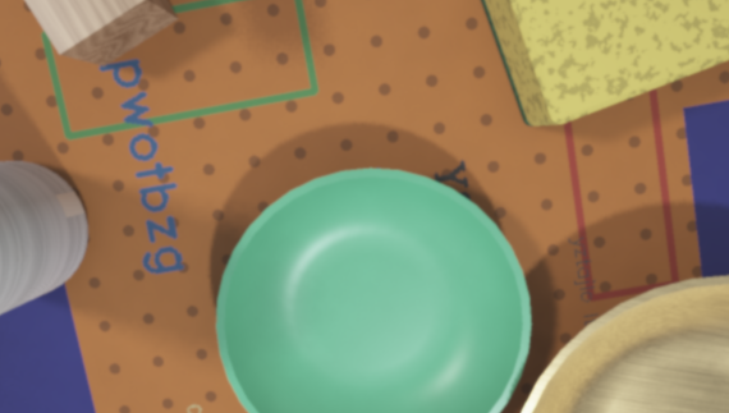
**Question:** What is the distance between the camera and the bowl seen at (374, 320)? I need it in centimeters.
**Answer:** Approximately 24.7 cm.

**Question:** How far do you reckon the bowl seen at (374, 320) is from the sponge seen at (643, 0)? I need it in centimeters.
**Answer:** Approximately 14.6 cm.

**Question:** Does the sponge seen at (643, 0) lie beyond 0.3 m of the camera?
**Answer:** No.

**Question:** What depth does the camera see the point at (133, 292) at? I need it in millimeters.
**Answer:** Approximately 251 mm.

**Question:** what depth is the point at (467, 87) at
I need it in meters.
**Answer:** Approximately 0.240 m.

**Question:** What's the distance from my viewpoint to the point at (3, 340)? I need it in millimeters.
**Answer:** Approximately 254 mm.

